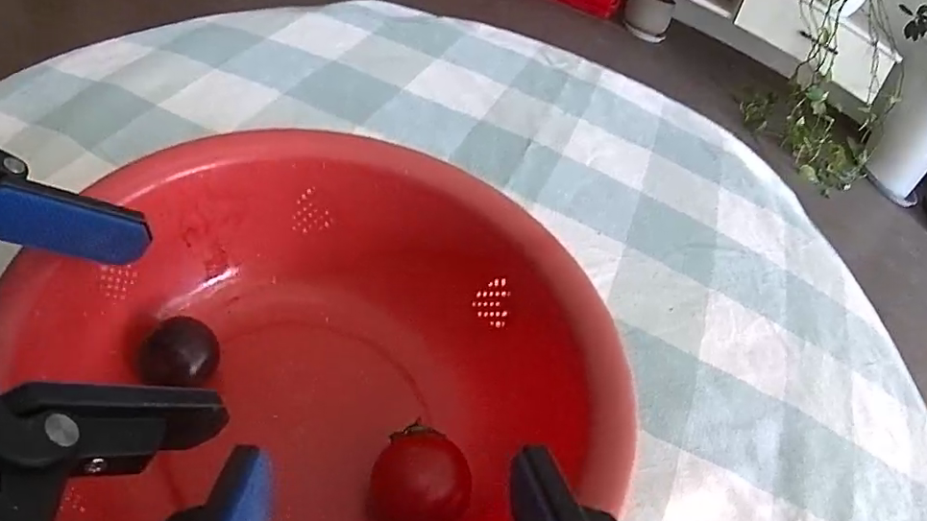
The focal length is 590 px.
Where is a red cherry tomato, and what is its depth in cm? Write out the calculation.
Location: (421, 485)
Opposite edges: (372, 464), (464, 513)
Apparent size = sqrt((464 - 372)^2 + (513 - 464)^2) = 104 px
Physical size: about 3.2 cm
Distance from the camera = focal length * physical size / apparent size = 590 * 3.2 / 104 = 18.2 cm
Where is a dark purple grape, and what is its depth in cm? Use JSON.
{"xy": [178, 351], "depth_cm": 18.8}
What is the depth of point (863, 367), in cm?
26.5
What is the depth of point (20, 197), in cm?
13.2
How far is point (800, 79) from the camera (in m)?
1.37
